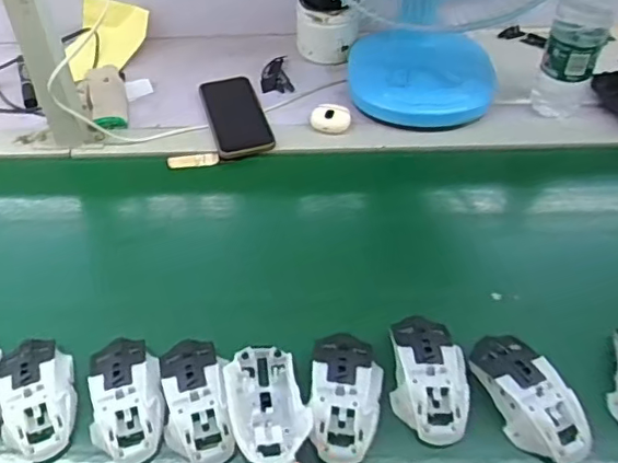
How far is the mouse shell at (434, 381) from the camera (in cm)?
55.7
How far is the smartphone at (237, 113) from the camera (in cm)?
84.6
